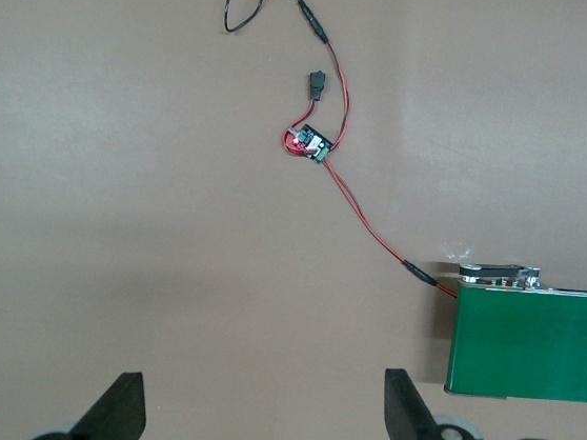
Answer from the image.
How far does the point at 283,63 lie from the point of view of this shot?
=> 57.3 centimeters
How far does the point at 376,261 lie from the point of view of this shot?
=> 60.3 centimeters
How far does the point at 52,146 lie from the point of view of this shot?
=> 58.5 centimeters
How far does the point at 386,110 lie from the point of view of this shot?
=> 58.0 centimeters
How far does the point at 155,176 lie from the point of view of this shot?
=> 59.0 centimeters
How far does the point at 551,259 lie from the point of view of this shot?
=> 60.2 centimeters
